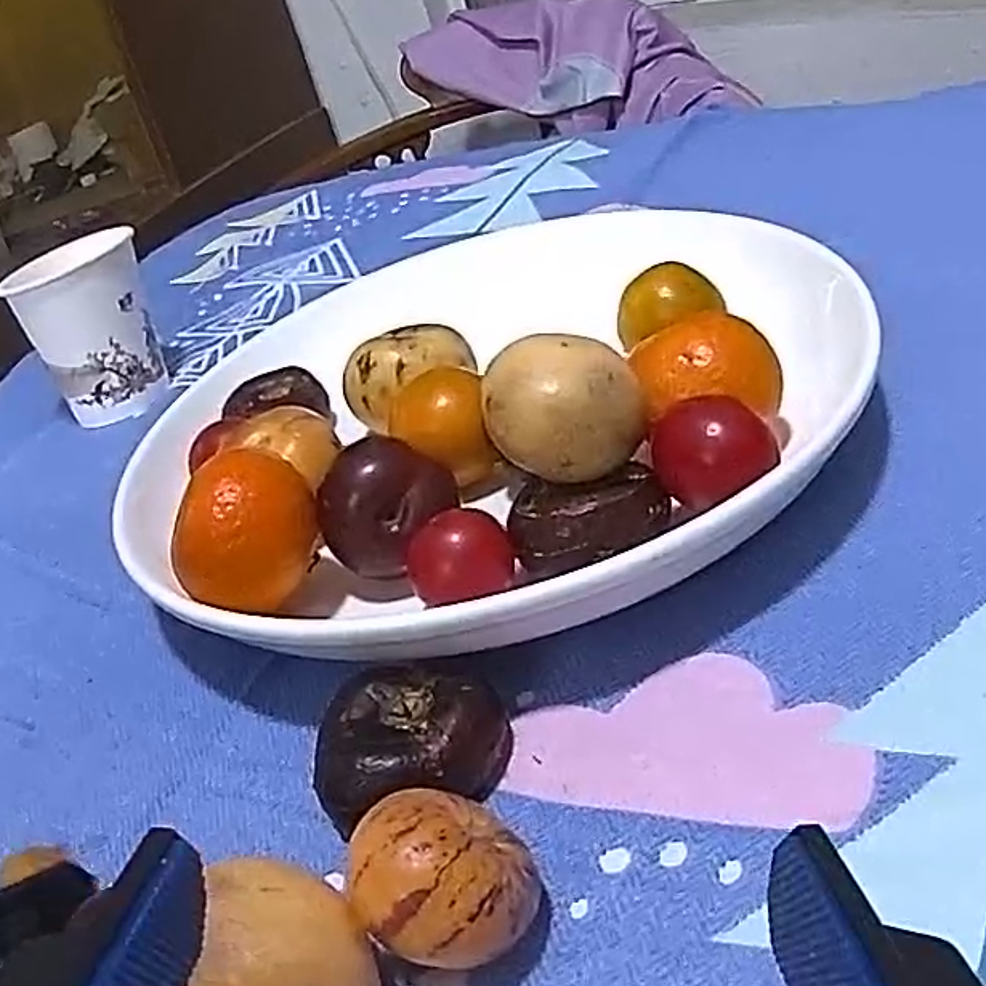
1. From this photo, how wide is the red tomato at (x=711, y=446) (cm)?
Around 2.9cm.
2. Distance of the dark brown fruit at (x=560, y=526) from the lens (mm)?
Around 246mm.
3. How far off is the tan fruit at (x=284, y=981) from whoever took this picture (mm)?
Around 160mm.
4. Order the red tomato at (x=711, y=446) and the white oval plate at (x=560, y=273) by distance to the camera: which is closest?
The red tomato.
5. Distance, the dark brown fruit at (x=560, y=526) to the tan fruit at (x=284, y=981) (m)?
Around 0.132m.
